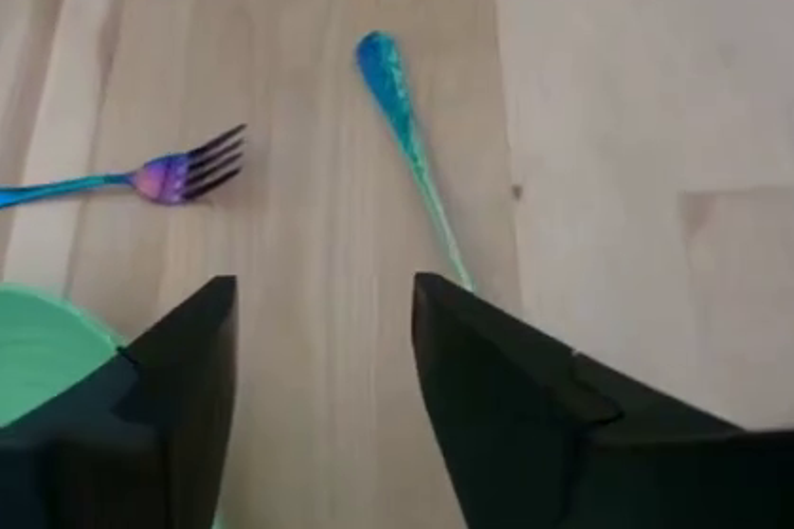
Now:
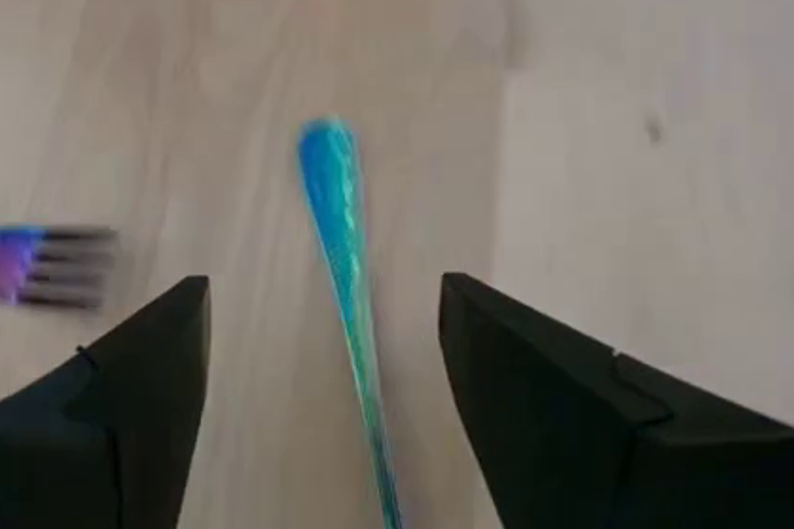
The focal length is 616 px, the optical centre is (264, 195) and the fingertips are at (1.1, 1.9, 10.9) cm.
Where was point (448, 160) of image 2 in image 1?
[464, 40]
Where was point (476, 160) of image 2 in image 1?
[484, 35]
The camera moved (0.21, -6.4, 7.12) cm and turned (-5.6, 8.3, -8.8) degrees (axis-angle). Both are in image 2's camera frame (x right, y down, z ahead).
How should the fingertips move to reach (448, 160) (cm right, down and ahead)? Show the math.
Match in image 1: (464, 40)
Lens distortion: small
With the camera's turn undone = (464, 40) rotated by (5.6, -8.3, 8.8) degrees = (399, 7)
Disparity in y = 7 - 160 = -153 px
Pixels from centre = 7 - 195 = -188 px
Depth = (focal length * move down - pixels from centre * move ahead) / disparity = (616 * (-6.4) - (-188) * 7.12) / (-153) = (-3942.4 - (-1338.56)) / (-153) = -2603.84 / (-153) = 17.0 cm
Right of the camera = (x - centre x) * depth / focal length = (448 - 264) * 17.0 / 616 = 5.1 cm
Down from the camera = (y - centre y) * depth / focal length = (160 - 195) * 17.0 / 616 = -1.0 cm
From the fingertips = (right, down, depth) - fingertips = (5.1, -1.0, 17.0) - (1.1, 1.9, 10.9) = (4.0, -2.9, 6.1) cm
Is that point where the fingertips would close? no
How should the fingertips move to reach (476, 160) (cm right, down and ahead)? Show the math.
Match in image 1: (484, 35)
Lens distortion: small
With the camera's turn undone = (484, 35) rotated by (5.6, -8.3, 8.8) degrees = (418, 6)
Disparity in y = 6 - 160 = -154 px
Pixels from centre = 6 - 195 = -189 px
Depth = (focal length * move down - pixels from centre * move ahead) / disparity = (616 * (-6.4) - (-189) * 7.12) / (-154) = (-3942.4 - (-1345.68)) / (-154) = -2596.72 / (-154) = 16.9 cm
Right of the camera = (x - centre x) * depth / focal length = (476 - 264) * 16.9 / 616 = 5.8 cm
Down from the camera = (y - centre y) * depth / focal length = (160 - 195) * 16.9 / 616 = -1.0 cm
From the fingertips = (right, down, depth) - fingertips = (5.8, -1.0, 16.9) - (1.1, 1.9, 10.9) = (4.7, -2.9, 6.0) cm
Is that point where the fingertips would close? no
